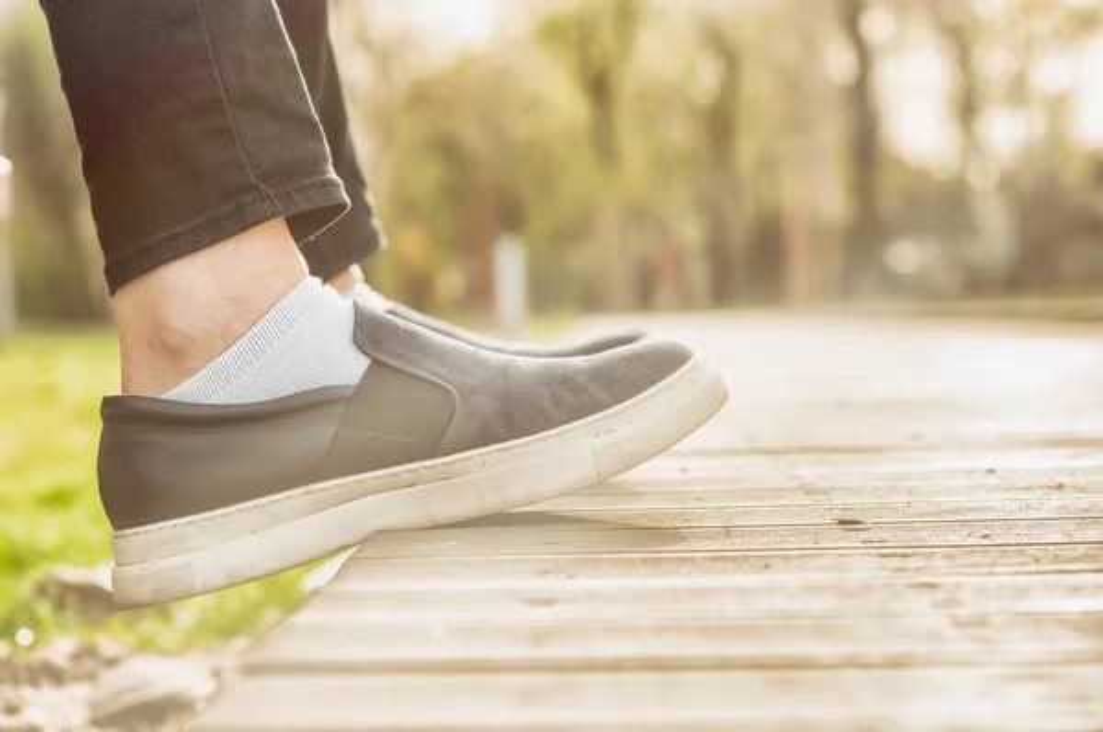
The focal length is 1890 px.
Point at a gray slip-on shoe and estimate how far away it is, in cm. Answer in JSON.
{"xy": [375, 455], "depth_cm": 85.1}
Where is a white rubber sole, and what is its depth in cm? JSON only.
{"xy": [405, 495], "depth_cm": 86.0}
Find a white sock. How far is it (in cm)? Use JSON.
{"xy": [284, 352], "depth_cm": 85.0}
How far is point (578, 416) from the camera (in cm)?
88.3
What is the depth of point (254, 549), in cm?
83.2
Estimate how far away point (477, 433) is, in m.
0.863
